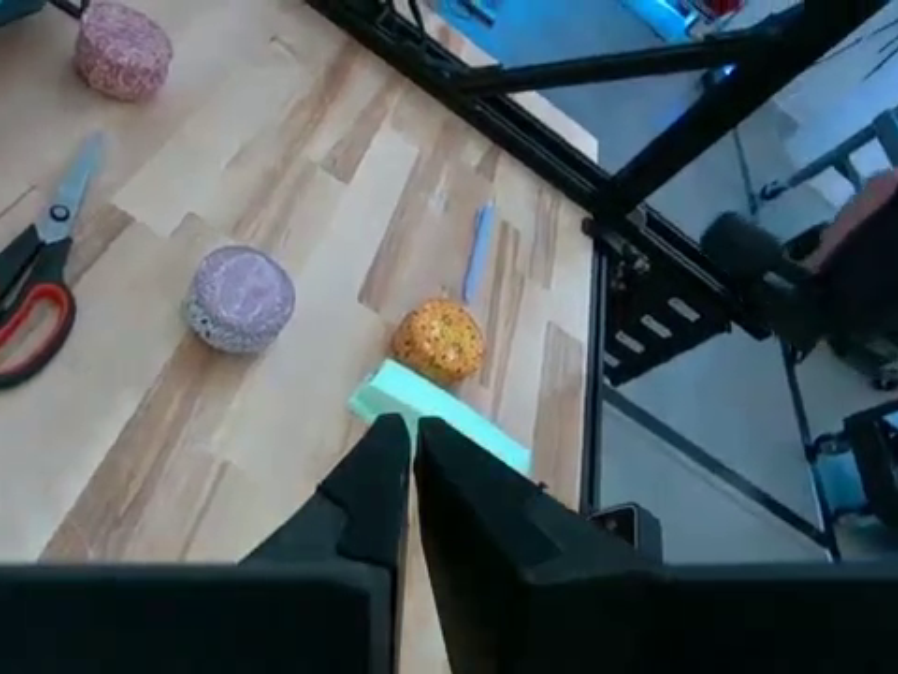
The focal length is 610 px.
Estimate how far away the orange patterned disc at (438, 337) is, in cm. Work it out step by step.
True size ≈ 6.8 cm
Endpoints: (405, 319), (481, 362)
Size in pixels = √((481 − 405)² + (362 − 319)²) = 87 px
Depth = focal length × true size / size in pixels = 610 × 6.8 / 87 = 47.7 cm
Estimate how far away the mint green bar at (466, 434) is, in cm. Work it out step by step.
True size ≈ 12.4 cm
Endpoints: (364, 383), (529, 466)
Size in pixels = √((529 − 364)² + (466 − 383)²) = 185 px
Depth = focal length × true size / size in pixels = 610 × 12.4 / 185 = 40.9 cm
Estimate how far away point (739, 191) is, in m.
3.882
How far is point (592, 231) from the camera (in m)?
0.742
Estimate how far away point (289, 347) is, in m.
0.431
